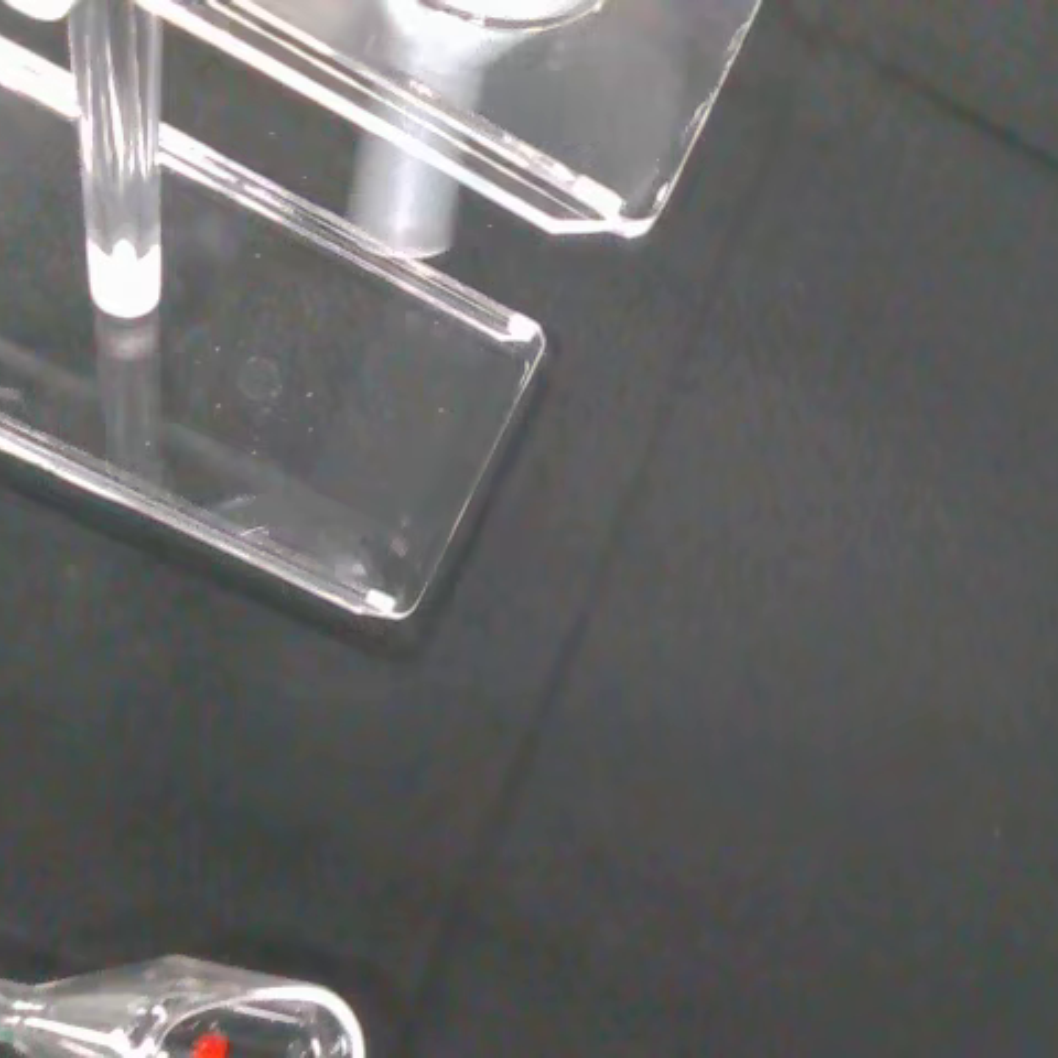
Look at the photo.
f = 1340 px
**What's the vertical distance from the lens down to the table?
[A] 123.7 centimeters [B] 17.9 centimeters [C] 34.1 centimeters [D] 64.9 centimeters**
C

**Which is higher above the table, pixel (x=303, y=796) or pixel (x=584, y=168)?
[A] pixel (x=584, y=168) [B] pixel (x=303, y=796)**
A

